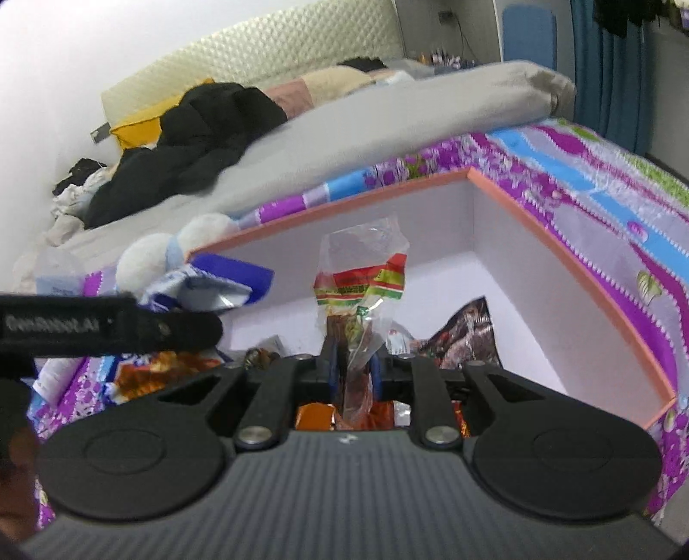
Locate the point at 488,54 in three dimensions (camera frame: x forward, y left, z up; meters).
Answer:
(1.426, -0.801, 1.229)

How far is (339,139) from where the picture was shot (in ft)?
2.039

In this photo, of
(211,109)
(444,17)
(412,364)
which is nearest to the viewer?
(412,364)

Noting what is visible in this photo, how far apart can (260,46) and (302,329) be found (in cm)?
171.0

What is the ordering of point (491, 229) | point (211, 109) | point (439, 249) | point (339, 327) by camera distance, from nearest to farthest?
point (339, 327) → point (491, 229) → point (439, 249) → point (211, 109)

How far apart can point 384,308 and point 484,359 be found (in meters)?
0.170

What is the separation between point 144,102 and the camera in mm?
1376

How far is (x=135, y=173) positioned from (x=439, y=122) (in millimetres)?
724

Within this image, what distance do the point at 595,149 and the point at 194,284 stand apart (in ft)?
2.561

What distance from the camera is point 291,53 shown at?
1469 mm

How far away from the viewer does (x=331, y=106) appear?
817 millimetres

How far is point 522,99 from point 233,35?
1.533 meters

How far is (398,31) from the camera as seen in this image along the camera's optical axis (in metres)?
1.521

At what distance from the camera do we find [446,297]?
351 mm

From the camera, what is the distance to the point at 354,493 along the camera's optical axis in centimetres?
4.2

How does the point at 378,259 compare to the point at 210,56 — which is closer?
the point at 378,259

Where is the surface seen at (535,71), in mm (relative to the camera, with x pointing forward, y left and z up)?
(668, -524, 552)

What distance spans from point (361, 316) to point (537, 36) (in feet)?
5.627

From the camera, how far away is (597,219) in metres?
0.357

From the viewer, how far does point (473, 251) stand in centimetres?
39.0

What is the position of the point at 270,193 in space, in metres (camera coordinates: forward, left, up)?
(0.536, 0.138, 0.127)

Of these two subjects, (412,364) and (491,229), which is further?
(491,229)

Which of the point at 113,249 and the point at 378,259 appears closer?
the point at 378,259
